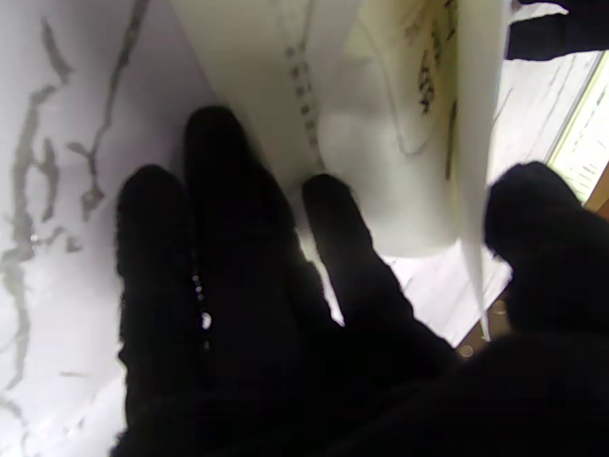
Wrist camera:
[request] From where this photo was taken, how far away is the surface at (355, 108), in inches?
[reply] 4.7 in
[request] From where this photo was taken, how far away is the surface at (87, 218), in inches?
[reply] 4.0 in
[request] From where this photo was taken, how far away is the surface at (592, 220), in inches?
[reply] 2.6 in
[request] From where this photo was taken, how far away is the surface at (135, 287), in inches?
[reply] 3.3 in
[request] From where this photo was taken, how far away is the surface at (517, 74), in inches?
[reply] 7.7 in
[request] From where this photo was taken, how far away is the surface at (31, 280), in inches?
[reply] 3.9 in
